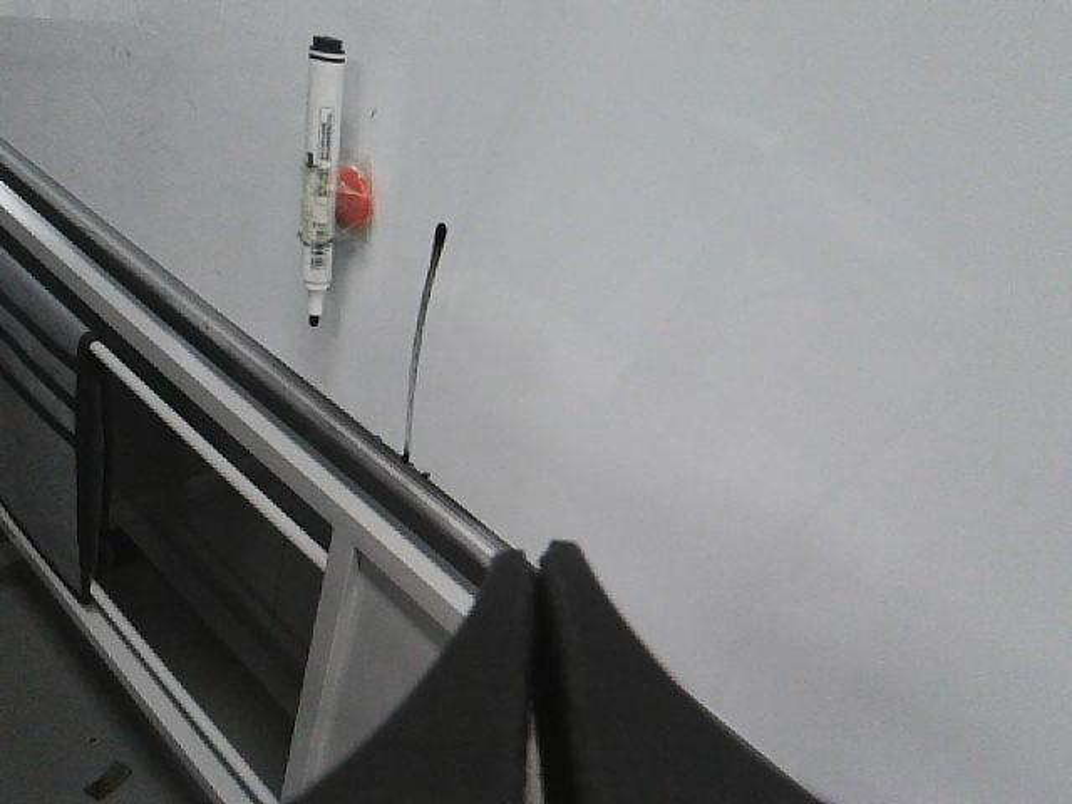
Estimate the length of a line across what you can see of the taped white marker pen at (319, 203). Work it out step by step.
True span ≈ 13.7 cm
Endpoints: (314, 325), (327, 38)
Span in the image = √((327 − 314)² + (325 − 38)²) = 287 px
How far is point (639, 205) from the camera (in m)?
0.304
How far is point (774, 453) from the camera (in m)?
0.295
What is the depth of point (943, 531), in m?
0.266
